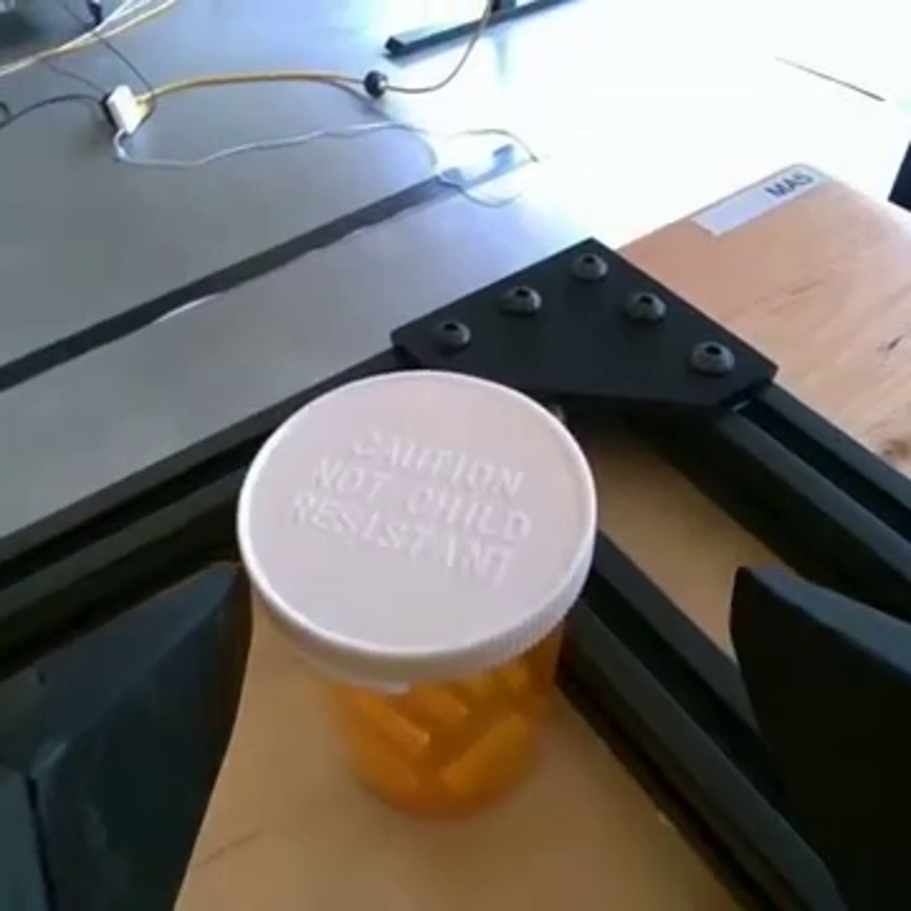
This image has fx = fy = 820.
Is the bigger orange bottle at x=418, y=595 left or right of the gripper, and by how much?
left: 1.1 cm
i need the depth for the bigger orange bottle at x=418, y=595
9.1 cm
